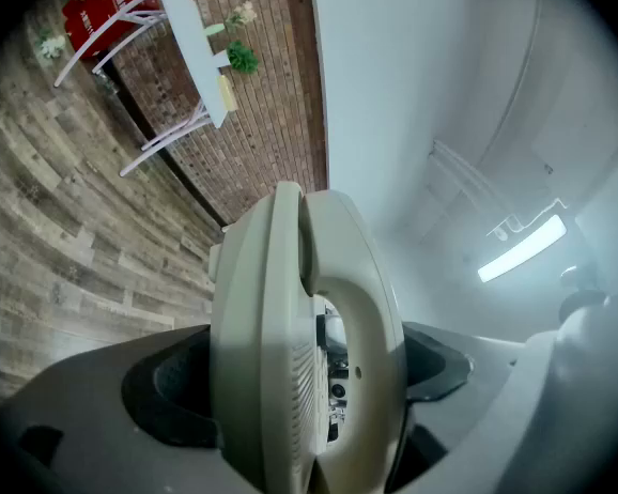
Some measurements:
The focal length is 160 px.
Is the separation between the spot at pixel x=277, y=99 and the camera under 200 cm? Yes
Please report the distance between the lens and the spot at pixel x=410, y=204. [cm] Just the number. 251.8
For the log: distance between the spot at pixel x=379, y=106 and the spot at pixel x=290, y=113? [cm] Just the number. 75.7
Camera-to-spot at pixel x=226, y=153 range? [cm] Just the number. 121.5
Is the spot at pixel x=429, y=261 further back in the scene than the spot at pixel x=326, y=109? Yes
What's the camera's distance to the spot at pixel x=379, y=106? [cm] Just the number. 104.8
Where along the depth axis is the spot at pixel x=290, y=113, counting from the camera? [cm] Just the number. 109.5
